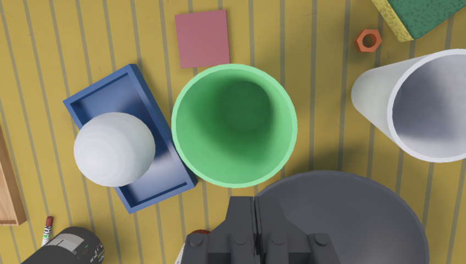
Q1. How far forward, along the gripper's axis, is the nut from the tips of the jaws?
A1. ~17.1 centimeters

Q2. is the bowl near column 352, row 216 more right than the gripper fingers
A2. yes

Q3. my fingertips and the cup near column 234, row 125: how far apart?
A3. ~17.0 centimeters

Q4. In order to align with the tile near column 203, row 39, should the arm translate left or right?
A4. left

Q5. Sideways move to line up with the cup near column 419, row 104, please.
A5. right 15.2 centimeters

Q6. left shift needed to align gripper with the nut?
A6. no

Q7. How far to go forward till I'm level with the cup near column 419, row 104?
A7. ~12.4 centimeters

